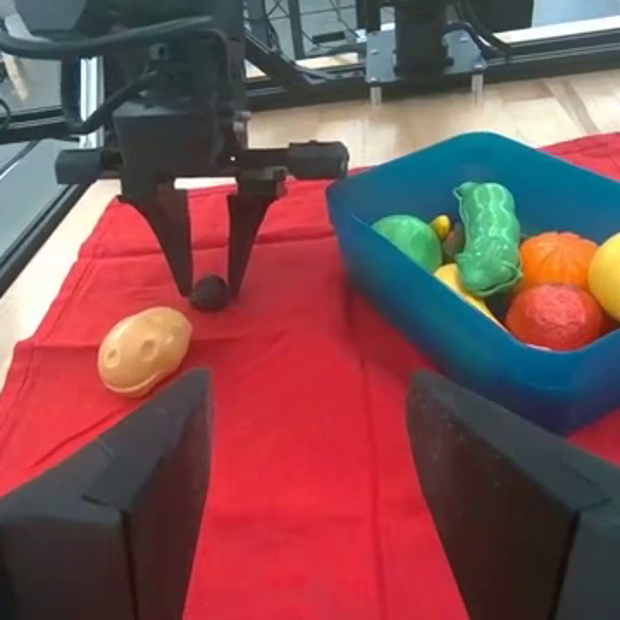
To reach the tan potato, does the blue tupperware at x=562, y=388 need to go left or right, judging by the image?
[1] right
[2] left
2
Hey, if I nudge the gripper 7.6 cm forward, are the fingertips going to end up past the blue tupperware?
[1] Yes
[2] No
2
